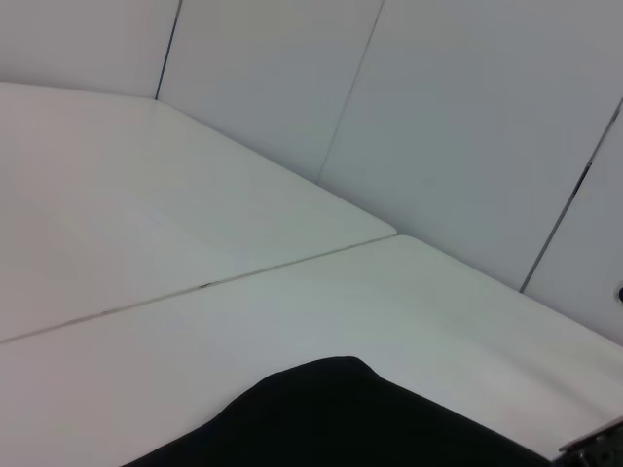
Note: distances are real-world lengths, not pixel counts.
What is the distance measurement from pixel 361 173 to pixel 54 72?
1.757 ft

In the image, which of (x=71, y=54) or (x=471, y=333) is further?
(x=71, y=54)

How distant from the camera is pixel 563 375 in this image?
0.658m

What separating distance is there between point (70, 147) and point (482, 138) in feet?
1.905

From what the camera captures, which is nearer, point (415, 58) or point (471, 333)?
point (471, 333)

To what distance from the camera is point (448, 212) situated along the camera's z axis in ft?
3.061

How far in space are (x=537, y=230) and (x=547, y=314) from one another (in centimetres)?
12.4

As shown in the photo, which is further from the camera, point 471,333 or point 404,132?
point 404,132

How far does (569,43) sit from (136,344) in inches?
27.52

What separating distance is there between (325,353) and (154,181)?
1.221 feet

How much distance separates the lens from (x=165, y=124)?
41.40 inches

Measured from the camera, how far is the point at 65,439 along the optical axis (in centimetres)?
33.8

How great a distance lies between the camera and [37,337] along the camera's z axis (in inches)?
16.13

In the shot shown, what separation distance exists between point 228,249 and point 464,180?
43.1cm

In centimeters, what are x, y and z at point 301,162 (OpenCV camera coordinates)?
(-0.7, -13.3, 105.9)

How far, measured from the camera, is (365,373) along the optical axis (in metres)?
0.493

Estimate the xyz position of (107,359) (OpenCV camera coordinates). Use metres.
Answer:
(-0.136, 0.085, 0.413)

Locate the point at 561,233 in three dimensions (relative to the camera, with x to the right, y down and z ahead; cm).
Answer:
(36.5, -0.4, 85.4)

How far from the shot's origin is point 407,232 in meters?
0.970

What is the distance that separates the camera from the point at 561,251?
0.856m

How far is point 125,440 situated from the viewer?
1.155 ft
